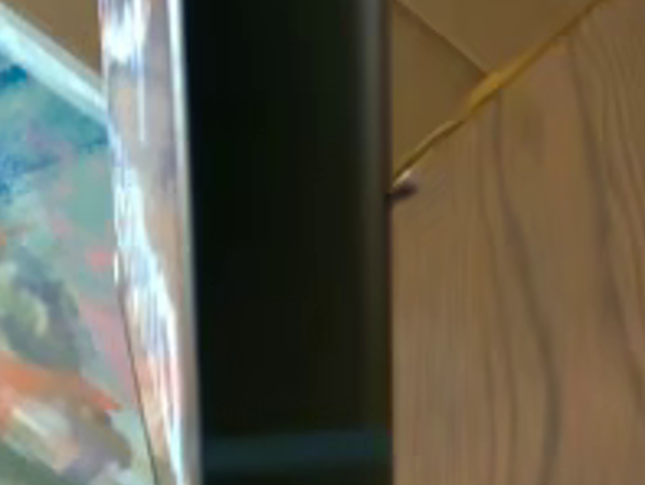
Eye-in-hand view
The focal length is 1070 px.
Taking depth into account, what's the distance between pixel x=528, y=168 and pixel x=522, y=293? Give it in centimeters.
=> around 12.1 cm
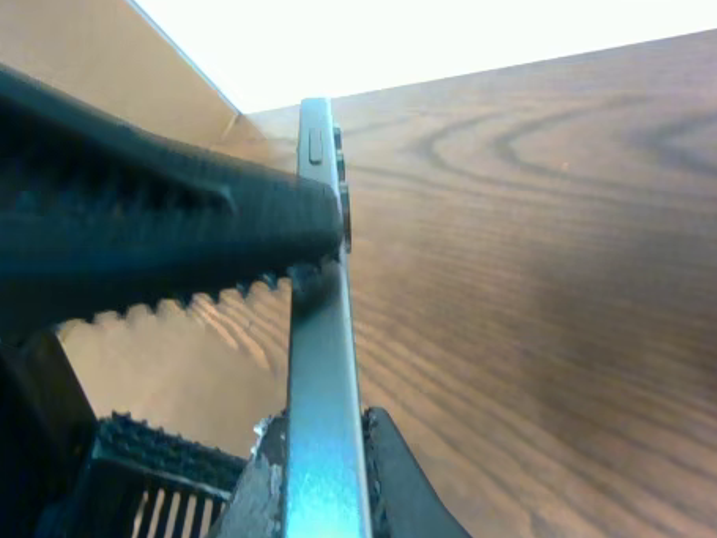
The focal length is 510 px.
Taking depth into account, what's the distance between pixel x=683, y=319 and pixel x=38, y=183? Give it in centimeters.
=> around 27.9 cm
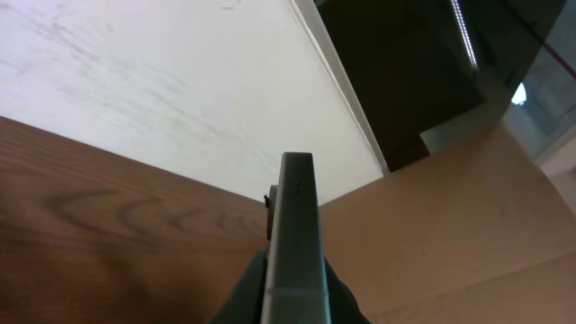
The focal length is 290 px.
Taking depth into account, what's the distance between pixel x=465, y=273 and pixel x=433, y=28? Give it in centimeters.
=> around 70.4 cm
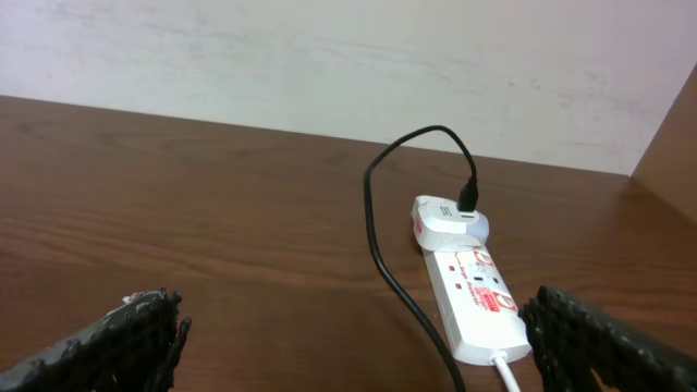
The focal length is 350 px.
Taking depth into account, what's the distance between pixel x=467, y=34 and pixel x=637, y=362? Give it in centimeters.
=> around 55.0 cm
